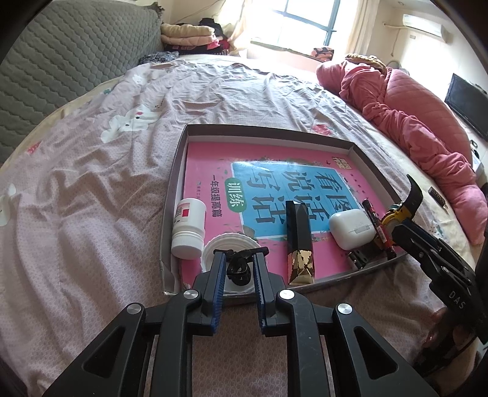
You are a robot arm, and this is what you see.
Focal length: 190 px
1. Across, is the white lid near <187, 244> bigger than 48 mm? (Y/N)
N
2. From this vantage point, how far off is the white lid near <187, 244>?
The distance from the camera to the white lid near <187, 244> comes out to 128 mm.
